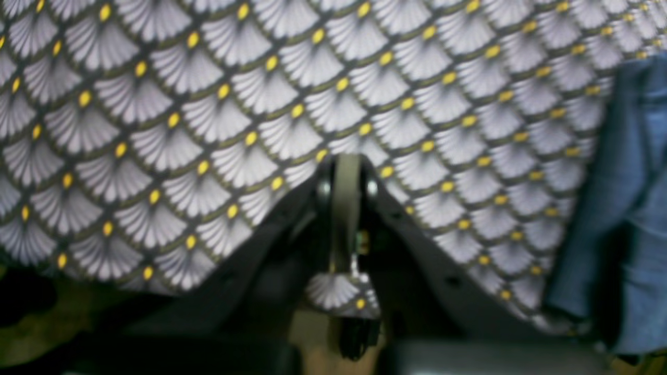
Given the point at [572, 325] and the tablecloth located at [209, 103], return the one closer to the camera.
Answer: the tablecloth located at [209, 103]
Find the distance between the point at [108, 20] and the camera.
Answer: 13.6 centimetres
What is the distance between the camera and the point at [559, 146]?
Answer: 17.4 centimetres
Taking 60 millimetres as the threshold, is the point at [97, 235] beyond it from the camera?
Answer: yes
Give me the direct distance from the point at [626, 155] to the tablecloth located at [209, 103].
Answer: 23.9 centimetres
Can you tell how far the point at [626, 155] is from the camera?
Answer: 16.5 centimetres
